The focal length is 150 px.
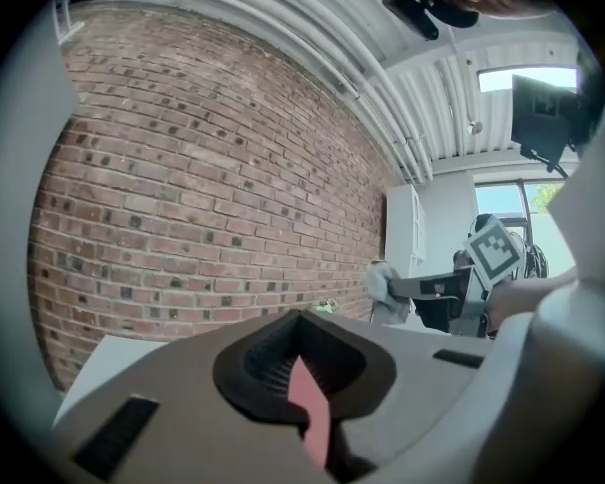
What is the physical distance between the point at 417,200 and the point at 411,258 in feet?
2.29

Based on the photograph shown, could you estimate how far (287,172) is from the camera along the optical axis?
70.2 centimetres

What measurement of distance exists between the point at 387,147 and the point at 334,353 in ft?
7.45

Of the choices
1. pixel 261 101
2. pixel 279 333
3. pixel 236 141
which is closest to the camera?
pixel 279 333

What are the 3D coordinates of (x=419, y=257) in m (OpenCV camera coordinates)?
(1.367, 0.188, 1.512)

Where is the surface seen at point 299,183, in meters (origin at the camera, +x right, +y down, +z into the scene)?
(-0.015, -0.306, 0.754)

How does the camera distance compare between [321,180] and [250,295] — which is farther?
[321,180]

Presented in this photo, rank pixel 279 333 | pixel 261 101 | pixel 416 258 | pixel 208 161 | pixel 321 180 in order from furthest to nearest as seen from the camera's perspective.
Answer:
pixel 416 258 > pixel 321 180 > pixel 261 101 > pixel 208 161 > pixel 279 333

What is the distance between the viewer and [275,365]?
2.98 inches

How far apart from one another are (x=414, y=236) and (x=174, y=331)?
5.778 ft

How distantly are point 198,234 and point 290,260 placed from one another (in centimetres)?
41.9

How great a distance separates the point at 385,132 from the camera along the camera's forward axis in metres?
1.32

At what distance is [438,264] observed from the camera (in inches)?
72.45

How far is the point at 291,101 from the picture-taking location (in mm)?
699

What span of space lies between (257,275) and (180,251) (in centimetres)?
31.2

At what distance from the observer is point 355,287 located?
1131 mm

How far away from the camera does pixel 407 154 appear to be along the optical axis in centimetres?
155.2

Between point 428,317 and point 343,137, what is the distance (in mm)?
1283

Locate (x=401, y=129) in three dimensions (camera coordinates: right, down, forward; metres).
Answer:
(1.102, -1.233, 1.251)

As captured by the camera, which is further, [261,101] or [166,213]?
[261,101]

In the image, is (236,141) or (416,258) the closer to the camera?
(236,141)

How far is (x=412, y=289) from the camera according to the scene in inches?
7.43

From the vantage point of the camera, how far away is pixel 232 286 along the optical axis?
0.55 meters
